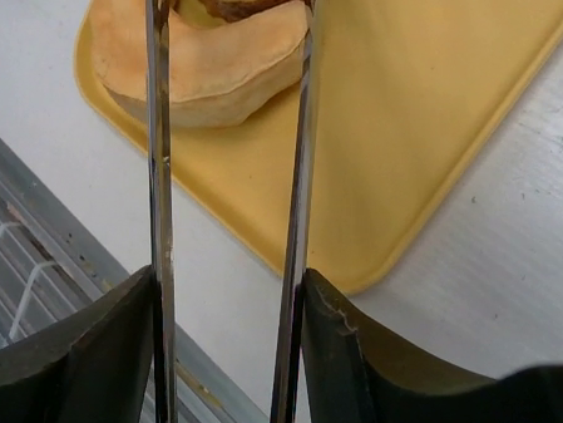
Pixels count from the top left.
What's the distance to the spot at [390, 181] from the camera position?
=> Roughly 20.1 cm.
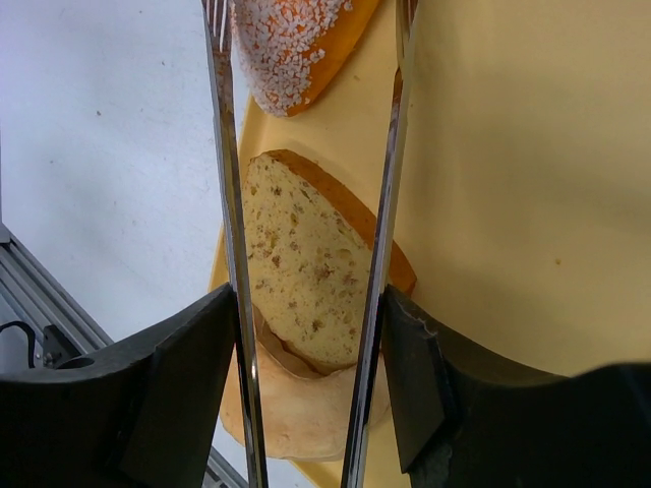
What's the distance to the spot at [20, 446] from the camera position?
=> Roughly 4.9 cm.
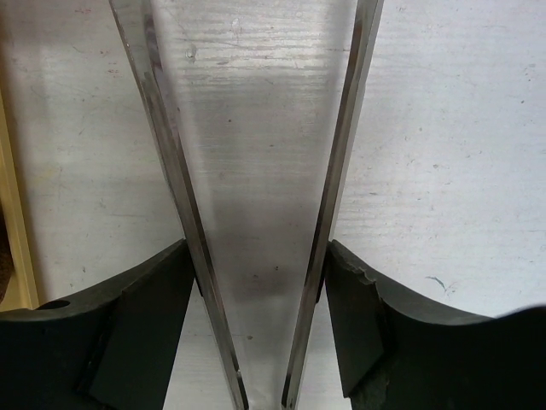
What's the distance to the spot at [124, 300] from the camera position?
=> Roughly 8.1 cm.
